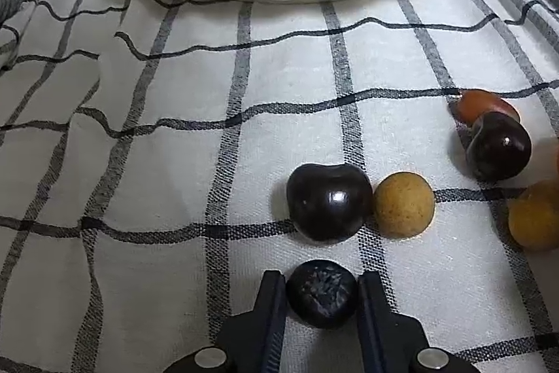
In a left-right mirrored copy of this photo, which side shows the yellow longan, left or right?
Answer: left
Sliding the yellow longan straight sideways out of the frame, which way is the longer trip, left or right?
Answer: left
